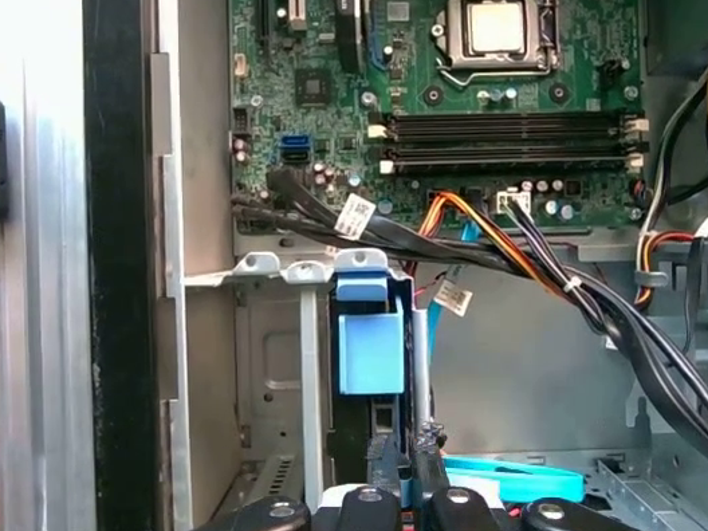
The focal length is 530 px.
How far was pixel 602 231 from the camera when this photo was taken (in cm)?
31.8

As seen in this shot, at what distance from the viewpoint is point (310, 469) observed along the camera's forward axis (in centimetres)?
17.9

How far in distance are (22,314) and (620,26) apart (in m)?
0.407

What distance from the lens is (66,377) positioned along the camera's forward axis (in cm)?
33.8

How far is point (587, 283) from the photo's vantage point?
259 mm

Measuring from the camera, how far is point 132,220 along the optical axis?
6.20 inches

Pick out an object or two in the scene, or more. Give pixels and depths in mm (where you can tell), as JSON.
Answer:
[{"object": "nearby cables", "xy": [506, 258]}, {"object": "disk", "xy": [368, 353], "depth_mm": 174}]

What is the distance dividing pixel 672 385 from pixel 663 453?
0.120m

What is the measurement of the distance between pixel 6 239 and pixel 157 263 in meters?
0.236

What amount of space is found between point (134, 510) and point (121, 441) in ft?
0.068

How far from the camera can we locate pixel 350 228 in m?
0.247

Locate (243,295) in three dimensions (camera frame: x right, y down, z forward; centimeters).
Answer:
(-6.8, 1.8, 33.0)

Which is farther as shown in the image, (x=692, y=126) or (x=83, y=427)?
(x=83, y=427)

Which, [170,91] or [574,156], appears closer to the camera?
[170,91]

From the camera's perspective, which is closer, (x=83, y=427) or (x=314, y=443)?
(x=314, y=443)

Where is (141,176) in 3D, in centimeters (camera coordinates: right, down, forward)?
(-6.3, -2.6, 15.7)

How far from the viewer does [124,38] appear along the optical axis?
0.157 metres

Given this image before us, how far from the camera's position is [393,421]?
179mm
